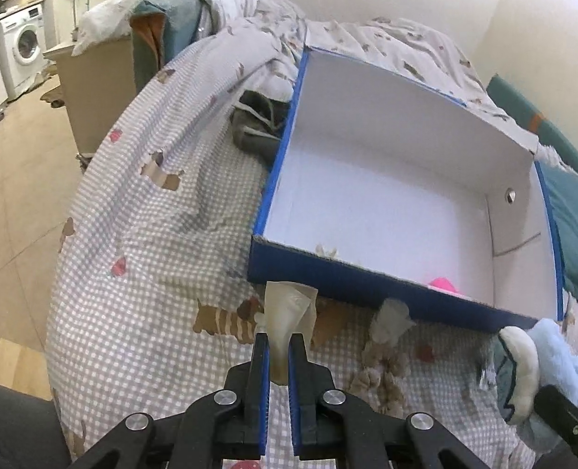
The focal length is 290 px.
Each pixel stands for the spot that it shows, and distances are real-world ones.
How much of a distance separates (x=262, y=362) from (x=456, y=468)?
73mm

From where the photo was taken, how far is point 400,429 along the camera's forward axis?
0.203ft

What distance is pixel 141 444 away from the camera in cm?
4.9

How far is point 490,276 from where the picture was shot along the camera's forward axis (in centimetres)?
32.6

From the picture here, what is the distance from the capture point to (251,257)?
202mm

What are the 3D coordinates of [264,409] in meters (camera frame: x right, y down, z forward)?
(-0.007, 0.051, 0.073)

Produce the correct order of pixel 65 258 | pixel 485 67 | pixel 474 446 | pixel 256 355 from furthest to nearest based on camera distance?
pixel 485 67
pixel 65 258
pixel 474 446
pixel 256 355

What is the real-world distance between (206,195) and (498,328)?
1.240ft

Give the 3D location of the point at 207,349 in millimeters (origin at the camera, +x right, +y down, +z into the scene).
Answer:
(-67, 94, 215)

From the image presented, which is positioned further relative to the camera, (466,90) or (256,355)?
(466,90)

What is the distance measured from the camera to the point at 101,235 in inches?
10.10

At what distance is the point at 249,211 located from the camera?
320 millimetres

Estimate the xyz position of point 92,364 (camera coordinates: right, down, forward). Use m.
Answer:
(-0.159, 0.101, 0.174)

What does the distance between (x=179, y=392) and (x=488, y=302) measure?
37.9cm

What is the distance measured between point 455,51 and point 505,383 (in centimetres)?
149.4

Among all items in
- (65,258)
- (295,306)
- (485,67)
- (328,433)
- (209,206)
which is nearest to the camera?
(328,433)

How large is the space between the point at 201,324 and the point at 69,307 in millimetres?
129

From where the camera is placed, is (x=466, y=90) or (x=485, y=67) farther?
(x=485, y=67)

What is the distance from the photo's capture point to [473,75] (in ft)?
3.317

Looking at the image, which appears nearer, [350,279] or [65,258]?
[350,279]

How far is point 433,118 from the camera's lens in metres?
0.297

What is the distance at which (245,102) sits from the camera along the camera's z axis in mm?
414

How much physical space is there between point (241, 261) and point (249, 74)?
1.393ft
